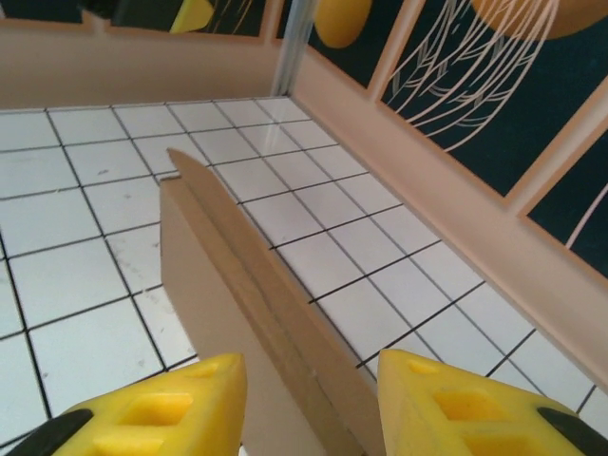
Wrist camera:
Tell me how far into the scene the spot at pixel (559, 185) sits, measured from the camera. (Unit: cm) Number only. 54.1
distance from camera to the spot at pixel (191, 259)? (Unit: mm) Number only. 327
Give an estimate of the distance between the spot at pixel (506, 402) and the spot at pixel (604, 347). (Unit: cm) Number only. 64.3
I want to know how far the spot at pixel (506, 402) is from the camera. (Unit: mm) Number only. 64
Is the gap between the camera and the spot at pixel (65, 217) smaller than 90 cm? Yes.
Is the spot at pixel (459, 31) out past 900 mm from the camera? No.
